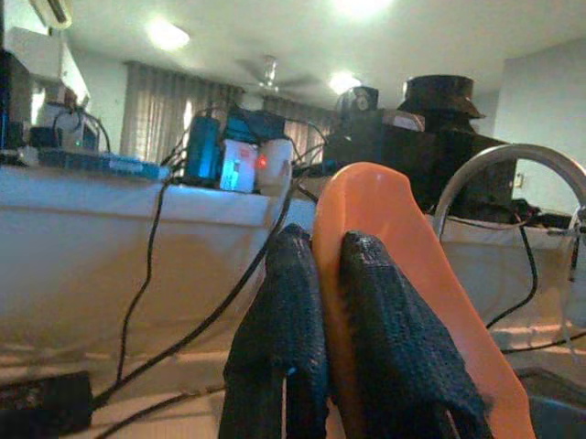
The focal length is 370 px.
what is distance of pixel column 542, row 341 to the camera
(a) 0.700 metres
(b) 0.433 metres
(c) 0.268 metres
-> a
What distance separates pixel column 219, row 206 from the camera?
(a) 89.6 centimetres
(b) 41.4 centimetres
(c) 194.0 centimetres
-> b
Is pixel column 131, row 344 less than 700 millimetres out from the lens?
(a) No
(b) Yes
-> b
